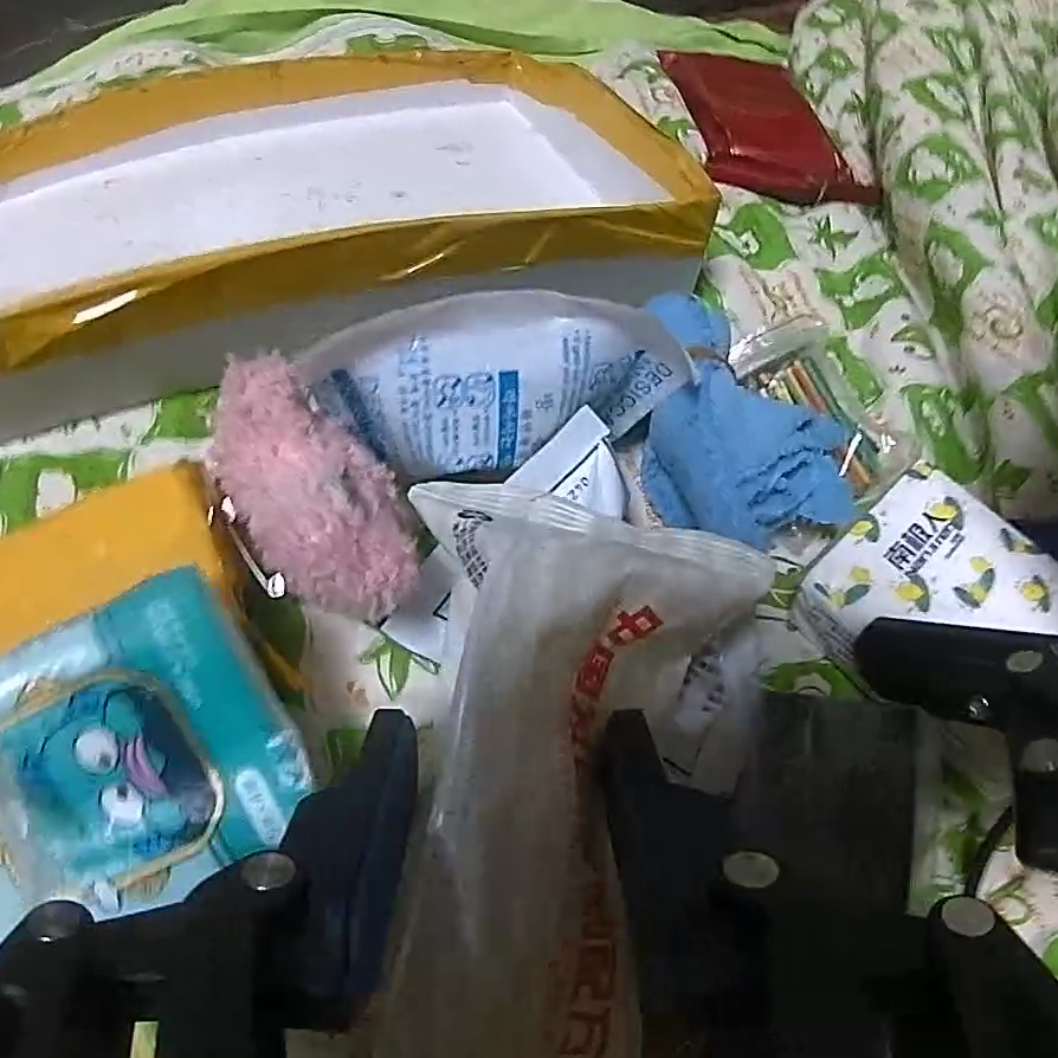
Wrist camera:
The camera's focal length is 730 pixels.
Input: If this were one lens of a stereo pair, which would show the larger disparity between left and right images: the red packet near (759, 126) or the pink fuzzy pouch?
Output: the pink fuzzy pouch
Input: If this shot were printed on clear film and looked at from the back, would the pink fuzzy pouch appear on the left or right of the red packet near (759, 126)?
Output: right
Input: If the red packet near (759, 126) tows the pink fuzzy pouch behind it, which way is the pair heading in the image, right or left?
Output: right
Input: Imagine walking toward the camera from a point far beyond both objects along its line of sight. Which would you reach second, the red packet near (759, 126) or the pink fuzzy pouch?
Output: the pink fuzzy pouch
